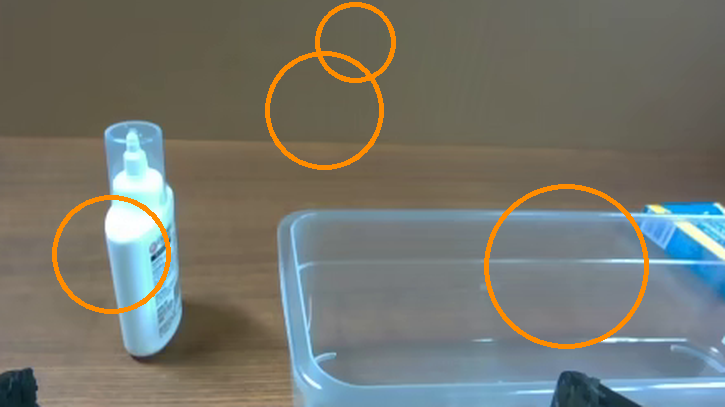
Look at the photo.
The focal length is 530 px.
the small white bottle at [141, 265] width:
38 mm
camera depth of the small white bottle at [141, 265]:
291 mm
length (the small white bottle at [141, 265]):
141 mm
